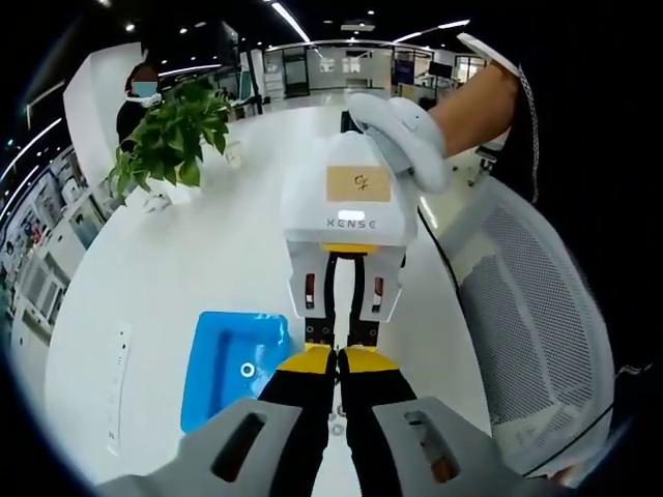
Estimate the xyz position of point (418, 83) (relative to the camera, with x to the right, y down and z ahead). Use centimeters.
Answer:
(203.3, -413.0, 397.3)

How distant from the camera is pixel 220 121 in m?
0.414

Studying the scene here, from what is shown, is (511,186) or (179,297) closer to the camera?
(511,186)

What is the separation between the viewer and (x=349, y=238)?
0.290ft

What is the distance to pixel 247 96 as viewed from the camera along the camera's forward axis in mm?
1259

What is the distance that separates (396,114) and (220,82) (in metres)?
6.009

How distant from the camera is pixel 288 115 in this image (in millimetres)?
1216

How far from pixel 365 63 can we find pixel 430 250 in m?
5.918

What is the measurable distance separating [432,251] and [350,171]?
12.76 inches

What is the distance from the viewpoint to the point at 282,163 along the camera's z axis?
25.39 inches

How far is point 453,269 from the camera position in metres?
0.355

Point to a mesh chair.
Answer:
(528, 311)

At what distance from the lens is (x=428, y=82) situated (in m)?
3.709

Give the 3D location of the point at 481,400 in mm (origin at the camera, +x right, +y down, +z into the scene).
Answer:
(186, 191, 183)

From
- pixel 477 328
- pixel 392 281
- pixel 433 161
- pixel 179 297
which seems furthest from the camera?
pixel 179 297

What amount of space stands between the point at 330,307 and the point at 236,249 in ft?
0.967

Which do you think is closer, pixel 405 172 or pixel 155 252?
pixel 405 172

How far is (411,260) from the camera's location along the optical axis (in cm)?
35.1
